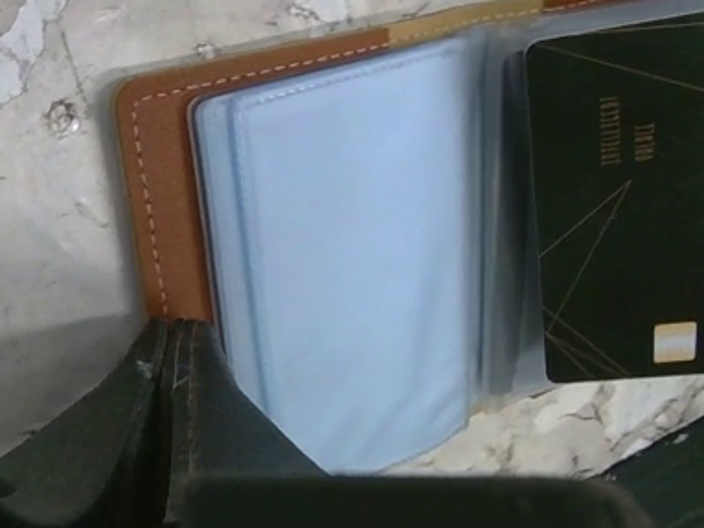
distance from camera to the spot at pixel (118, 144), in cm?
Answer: Looks like 13.6cm.
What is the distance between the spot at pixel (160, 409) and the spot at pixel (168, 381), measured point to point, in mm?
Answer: They're about 9mm apart.
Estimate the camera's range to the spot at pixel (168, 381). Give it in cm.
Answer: It's 10.8cm away.
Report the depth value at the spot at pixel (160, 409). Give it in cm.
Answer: Roughly 9.9cm from the viewpoint.
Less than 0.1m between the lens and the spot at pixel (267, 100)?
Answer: No
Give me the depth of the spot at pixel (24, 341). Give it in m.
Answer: About 0.137m from the camera.
